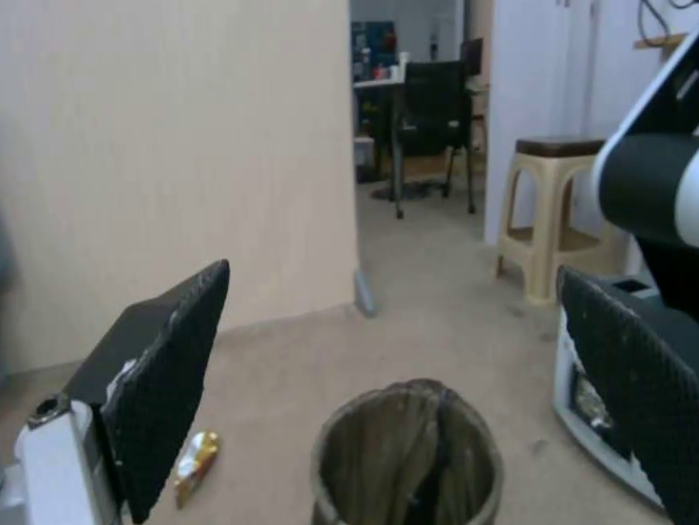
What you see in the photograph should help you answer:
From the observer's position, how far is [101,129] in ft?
4.102

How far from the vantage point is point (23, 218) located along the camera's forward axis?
122.4 cm

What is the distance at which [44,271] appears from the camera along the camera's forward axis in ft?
4.157

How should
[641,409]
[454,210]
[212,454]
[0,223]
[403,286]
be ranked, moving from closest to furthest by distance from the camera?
1. [641,409]
2. [212,454]
3. [0,223]
4. [403,286]
5. [454,210]

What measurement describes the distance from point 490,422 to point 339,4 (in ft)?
3.714

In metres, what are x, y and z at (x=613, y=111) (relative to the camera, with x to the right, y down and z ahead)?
(1.146, -0.491, 1.734)

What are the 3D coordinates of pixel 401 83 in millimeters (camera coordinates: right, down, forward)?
(344, -889, 2670)

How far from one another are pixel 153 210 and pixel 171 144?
7.02 inches

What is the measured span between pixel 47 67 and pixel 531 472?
155.2 centimetres

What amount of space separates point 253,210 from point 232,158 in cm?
15.3

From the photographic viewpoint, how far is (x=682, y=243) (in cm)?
70.3

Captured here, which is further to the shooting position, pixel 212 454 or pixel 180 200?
pixel 180 200

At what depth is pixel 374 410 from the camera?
0.647m

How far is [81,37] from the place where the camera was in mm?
1194

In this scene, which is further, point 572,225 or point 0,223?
point 572,225

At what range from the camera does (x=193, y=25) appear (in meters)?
1.282

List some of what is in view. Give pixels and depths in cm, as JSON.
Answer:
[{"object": "wrapper", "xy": [195, 464], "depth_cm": 89.2}, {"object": "bin", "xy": [406, 463], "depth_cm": 66.1}]

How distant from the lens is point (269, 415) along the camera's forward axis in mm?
1073
